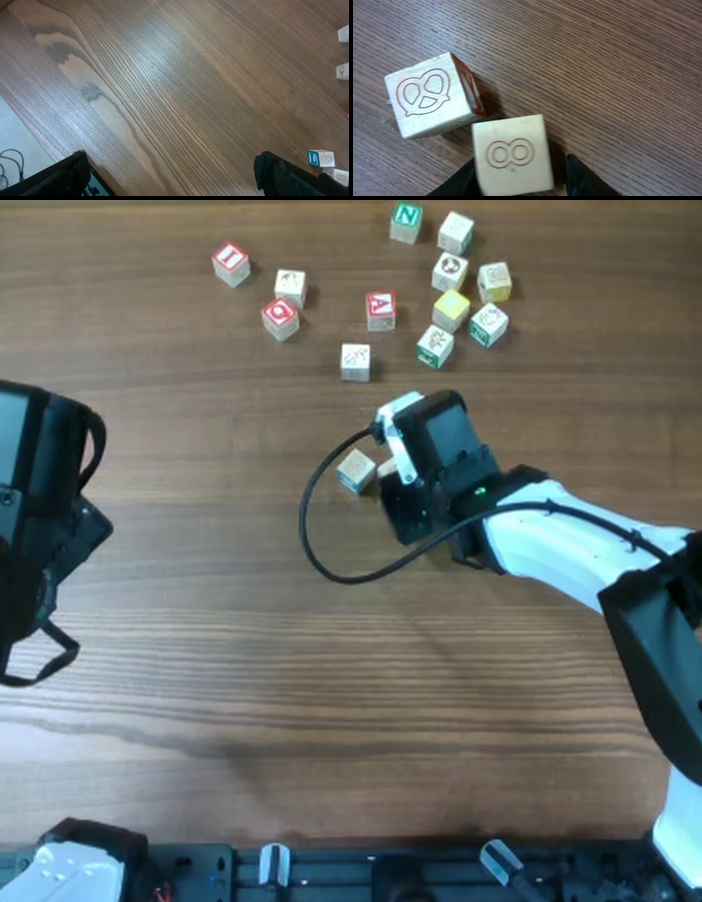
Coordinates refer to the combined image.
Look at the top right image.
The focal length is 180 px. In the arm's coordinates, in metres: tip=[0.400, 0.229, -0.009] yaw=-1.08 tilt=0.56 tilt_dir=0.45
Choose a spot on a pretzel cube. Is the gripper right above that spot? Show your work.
Pretzel cube: pixel (432, 95)
Where the gripper would land: (525, 162)
Gap right in the image ≈ -0.039 m
Gap up in the image ≈ 0.032 m
Image right, in the arm's axes = (cos(yaw), sin(yaw)) = (cos(-1.08), sin(-1.08)) = (0.471, -0.882)
Image up, in the arm's axes = (-sin(yaw), cos(yaw)) = (0.882, 0.471)
Move = gap right × image right + gap up × image up = -0.039 × (0.471, -0.882) + 0.032 × (0.882, 0.471) = (0.010, 0.049) m
Target = tip + move = (0.400, 0.229) + (0.010, 0.049) = (0.410, 0.278) m
Length of the move = √(0.010² + 0.049²) = 0.050 m
Lined up (within 0.02 m)? 0.050 ≥ 0.02, so no
